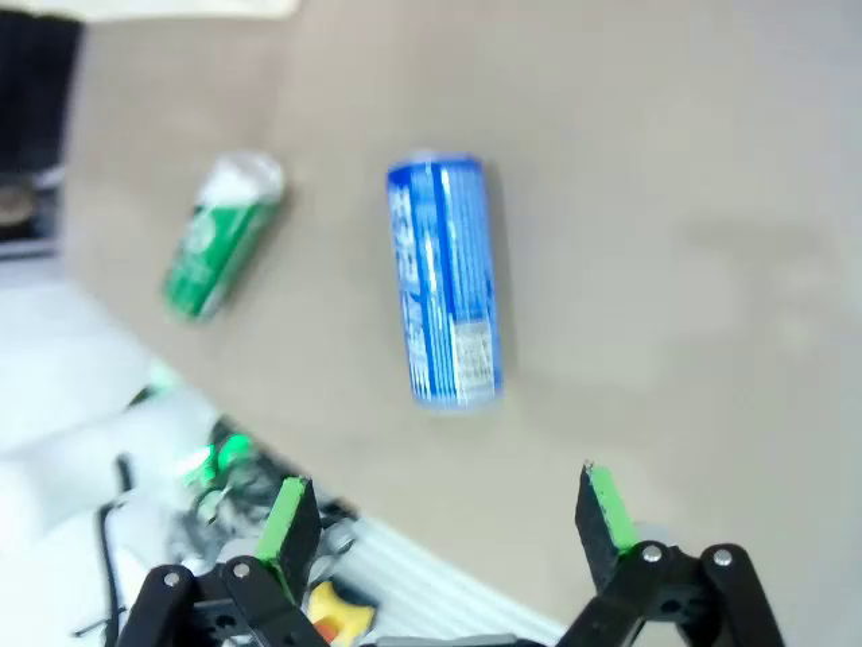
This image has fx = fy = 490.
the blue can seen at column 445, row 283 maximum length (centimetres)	12.5
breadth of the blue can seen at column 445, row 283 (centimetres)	4.9
